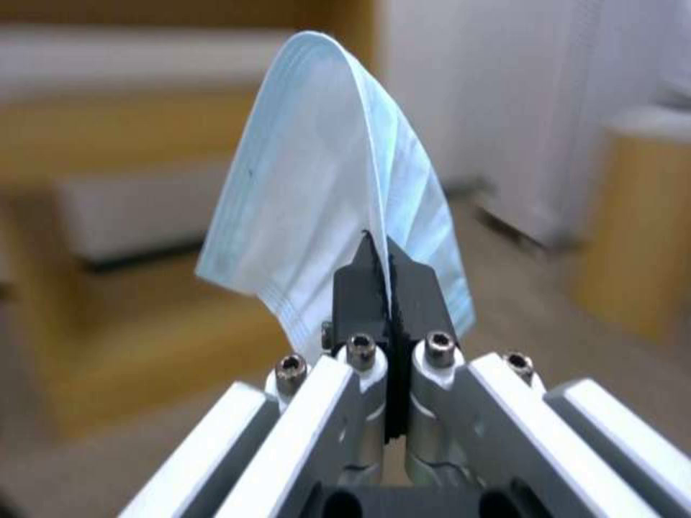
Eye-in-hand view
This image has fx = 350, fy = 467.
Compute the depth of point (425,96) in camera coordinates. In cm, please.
157.9 cm

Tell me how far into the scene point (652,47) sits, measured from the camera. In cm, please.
106.5 cm

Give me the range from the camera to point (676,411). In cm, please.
80.4 cm

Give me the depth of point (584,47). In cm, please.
112.3 cm

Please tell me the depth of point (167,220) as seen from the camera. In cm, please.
125.1 cm

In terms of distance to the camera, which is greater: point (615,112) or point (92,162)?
point (615,112)

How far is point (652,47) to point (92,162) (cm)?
149.3 cm

